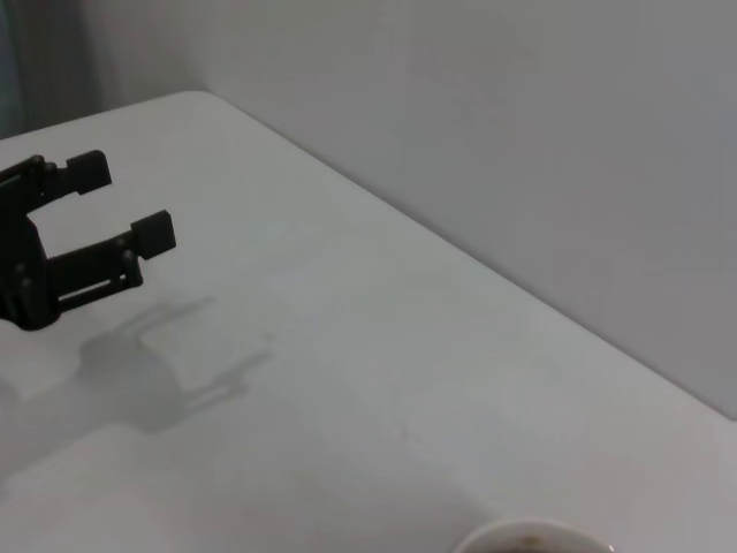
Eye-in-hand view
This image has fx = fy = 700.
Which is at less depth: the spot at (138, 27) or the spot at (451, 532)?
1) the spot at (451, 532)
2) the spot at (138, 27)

1

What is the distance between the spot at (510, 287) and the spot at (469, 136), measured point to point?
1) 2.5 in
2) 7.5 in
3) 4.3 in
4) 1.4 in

3

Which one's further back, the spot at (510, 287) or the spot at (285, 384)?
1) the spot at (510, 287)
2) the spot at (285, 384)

1

